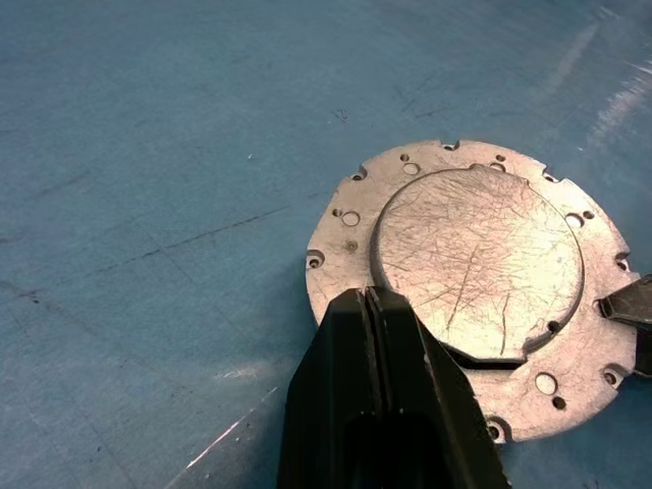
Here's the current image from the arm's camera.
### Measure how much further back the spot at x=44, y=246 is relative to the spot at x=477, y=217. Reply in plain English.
Behind the spot at x=477, y=217, at a greater camera distance, sits the spot at x=44, y=246, by 0.8 inches.

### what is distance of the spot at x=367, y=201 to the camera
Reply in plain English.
The range from the camera to the spot at x=367, y=201 is 4.7 inches.

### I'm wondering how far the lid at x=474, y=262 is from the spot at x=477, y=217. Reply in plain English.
The distance of the spot at x=477, y=217 from the lid at x=474, y=262 is about 0.6 inches.

